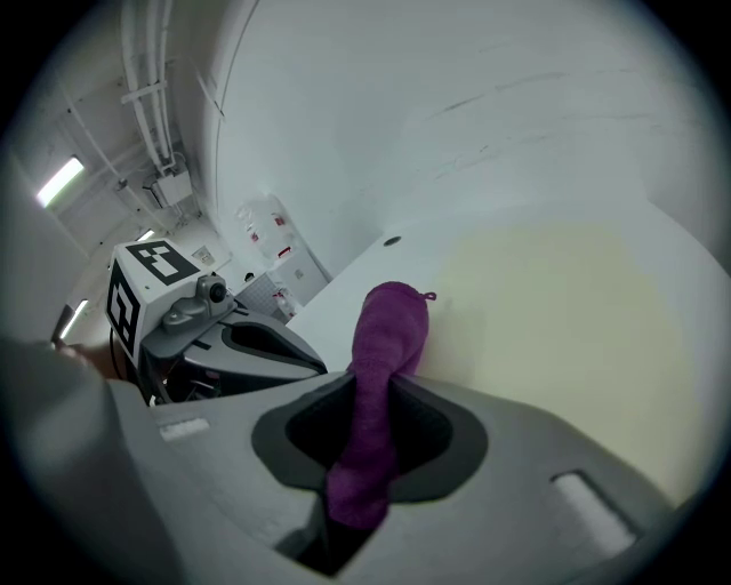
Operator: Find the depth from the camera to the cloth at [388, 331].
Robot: approx. 0.109 m
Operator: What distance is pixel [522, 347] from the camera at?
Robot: approx. 0.144 m
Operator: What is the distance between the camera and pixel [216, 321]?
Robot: approx. 0.121 m
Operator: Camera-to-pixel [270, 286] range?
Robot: approx. 2.446 m
